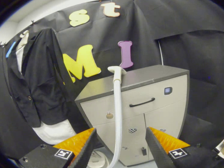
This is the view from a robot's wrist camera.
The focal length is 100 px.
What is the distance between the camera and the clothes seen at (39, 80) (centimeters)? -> 39.5
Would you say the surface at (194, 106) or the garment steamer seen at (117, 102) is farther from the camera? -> surface at (194, 106)
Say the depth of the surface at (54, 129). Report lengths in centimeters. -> 41.5
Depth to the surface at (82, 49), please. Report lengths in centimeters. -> 78.4
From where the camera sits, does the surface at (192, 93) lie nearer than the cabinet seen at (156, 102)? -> Nope
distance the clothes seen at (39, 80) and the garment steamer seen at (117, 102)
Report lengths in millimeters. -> 408
